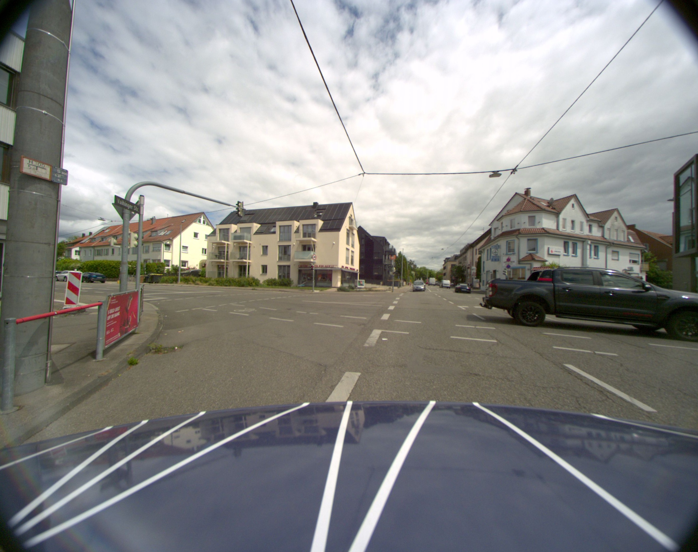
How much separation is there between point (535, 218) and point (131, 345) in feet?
123

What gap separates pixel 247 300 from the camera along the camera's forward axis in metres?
14.5

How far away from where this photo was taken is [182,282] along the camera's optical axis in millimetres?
33156

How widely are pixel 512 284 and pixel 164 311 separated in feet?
42.5

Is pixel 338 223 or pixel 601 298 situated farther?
pixel 338 223

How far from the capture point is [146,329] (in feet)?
22.7

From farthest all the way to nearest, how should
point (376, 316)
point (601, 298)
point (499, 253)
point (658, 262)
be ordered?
point (658, 262)
point (499, 253)
point (376, 316)
point (601, 298)

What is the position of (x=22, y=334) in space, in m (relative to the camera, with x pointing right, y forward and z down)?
(-3.71, 2.77, 0.62)

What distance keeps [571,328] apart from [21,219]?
1242cm

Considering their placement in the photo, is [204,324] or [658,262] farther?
[658,262]

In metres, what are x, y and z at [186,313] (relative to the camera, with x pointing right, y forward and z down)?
(-6.61, 9.89, 1.39)

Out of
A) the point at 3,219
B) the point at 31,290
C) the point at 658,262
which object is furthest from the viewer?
the point at 658,262

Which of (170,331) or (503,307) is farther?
(503,307)

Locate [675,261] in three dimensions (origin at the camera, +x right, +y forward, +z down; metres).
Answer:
(25.61, 19.31, -1.37)

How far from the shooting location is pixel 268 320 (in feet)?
29.5

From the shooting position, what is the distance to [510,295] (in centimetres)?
757

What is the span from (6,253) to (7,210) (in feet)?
1.59

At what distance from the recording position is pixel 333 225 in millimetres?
32899

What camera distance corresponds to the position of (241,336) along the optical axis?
6643 mm

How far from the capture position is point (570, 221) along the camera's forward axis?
30.8m

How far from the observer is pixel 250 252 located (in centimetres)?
4058

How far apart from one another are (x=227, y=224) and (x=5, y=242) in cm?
3780

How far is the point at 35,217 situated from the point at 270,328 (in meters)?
5.34
